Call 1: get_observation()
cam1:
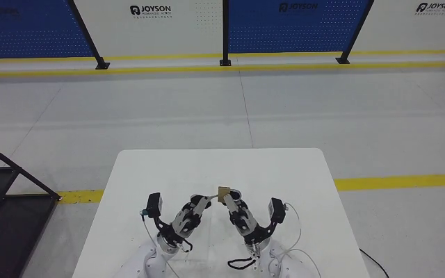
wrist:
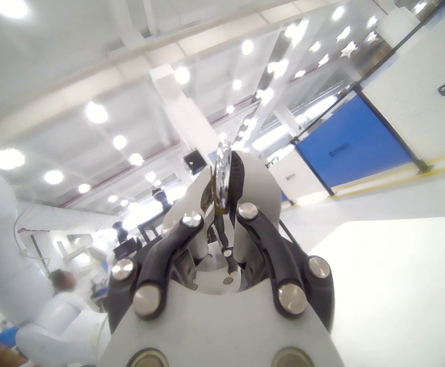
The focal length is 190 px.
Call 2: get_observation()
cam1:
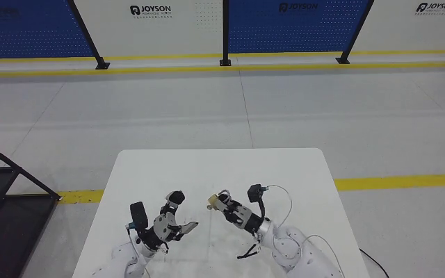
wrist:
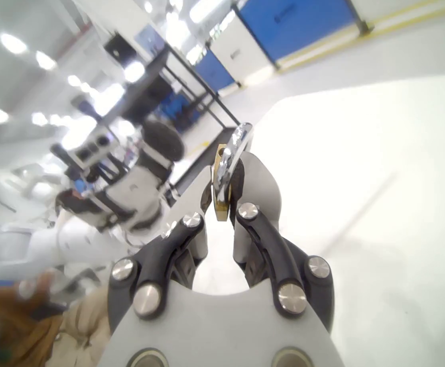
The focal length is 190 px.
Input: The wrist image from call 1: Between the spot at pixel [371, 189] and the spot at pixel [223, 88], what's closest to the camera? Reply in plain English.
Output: The spot at pixel [371, 189].
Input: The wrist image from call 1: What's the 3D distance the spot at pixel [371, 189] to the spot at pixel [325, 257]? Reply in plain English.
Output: About 2.26 m apart.
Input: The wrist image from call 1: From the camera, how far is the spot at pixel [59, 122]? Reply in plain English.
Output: About 3.37 m.
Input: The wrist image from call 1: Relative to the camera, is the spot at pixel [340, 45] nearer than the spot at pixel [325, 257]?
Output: No.
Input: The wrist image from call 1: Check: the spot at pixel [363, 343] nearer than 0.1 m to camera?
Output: No.
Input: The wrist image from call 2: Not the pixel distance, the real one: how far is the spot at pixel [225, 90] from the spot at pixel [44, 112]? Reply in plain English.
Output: roughly 4.70 m
